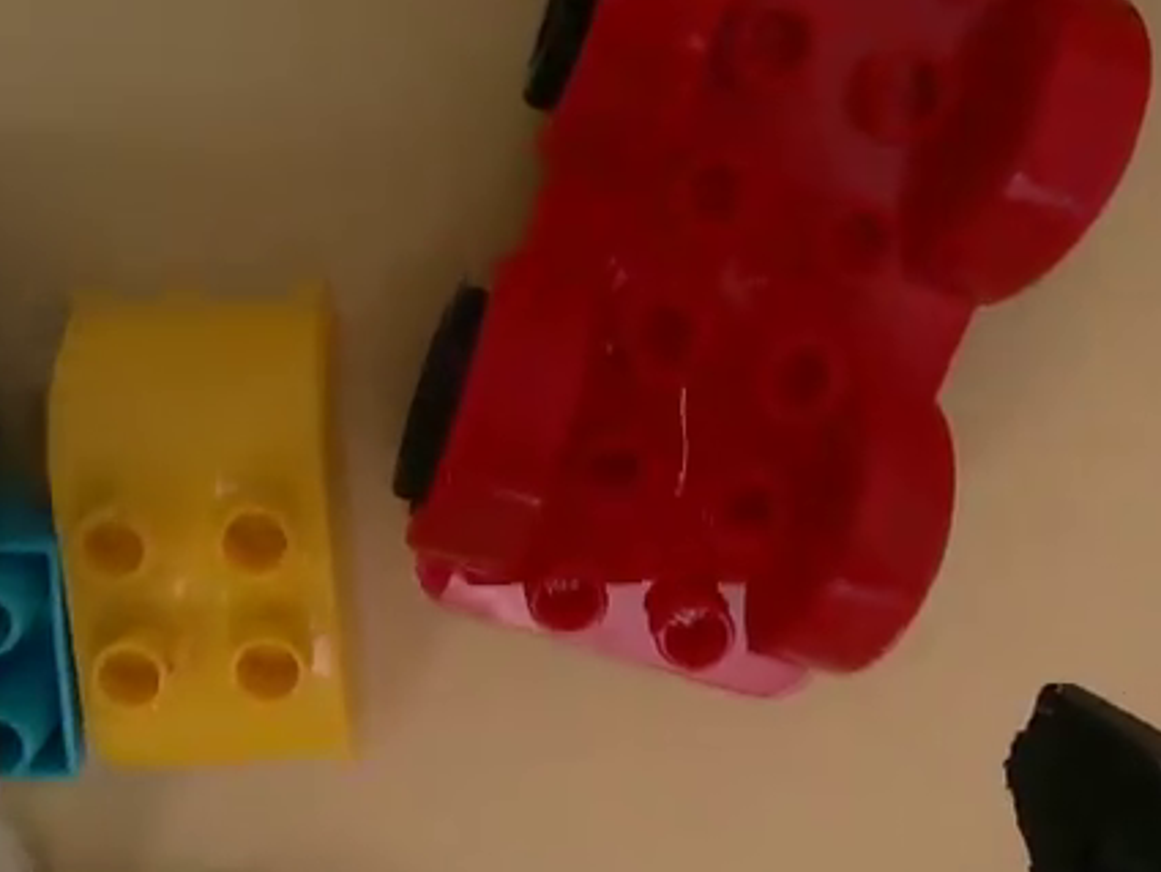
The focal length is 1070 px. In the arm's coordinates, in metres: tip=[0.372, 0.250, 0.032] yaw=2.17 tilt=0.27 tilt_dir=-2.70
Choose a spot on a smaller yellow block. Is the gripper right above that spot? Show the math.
Smaller yellow block: at (200, 575)
Spot straight below the gripper: (483, 596)
Error right in the picture ≈ -0.033 m
Error up in the picture ≈ 0.003 m
Picture right, in the arm's axes = (cos(yaw), sin(yaw)) = (cos(2.17), sin(2.17)) = (-0.564, 0.826)
Picture up, in the arm's axes = (-sin(yaw), cos(yaw)) = (-0.826, -0.564)
Move = error right · picture right + error up · picture up = -0.033 · (-0.564, 0.826) + 0.003 · (-0.826, -0.564) = (0.016, -0.029) m
Target = tip + move = (0.372, 0.250) + (0.016, -0.029) = (0.388, 0.221) m
Length of the move = √(0.016² + (-0.029)²) = 0.033 m
Lined up (within 0.02 m)? 0.033 ≥ 0.02, so no
